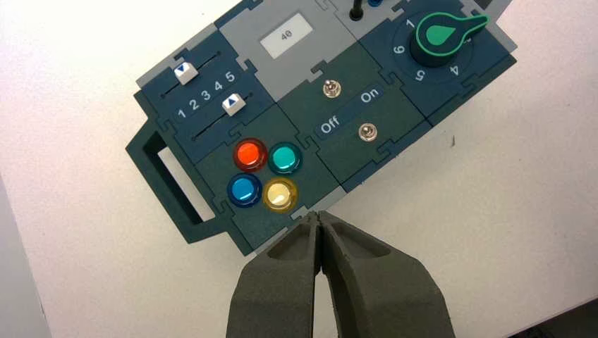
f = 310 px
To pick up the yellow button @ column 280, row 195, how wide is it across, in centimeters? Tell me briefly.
The real width of the yellow button @ column 280, row 195 is roughly 2.9 centimeters.
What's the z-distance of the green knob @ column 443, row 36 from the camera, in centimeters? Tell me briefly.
The estimated depth of the green knob @ column 443, row 36 from the camera is 25.9 centimeters.
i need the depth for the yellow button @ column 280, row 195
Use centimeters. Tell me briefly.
The depth of the yellow button @ column 280, row 195 is 26.3 centimeters.
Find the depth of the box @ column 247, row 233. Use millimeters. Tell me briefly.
The depth of the box @ column 247, row 233 is 267 millimeters.
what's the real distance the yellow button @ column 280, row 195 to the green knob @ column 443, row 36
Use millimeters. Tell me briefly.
The yellow button @ column 280, row 195 and the green knob @ column 443, row 36 are 195 millimeters apart.
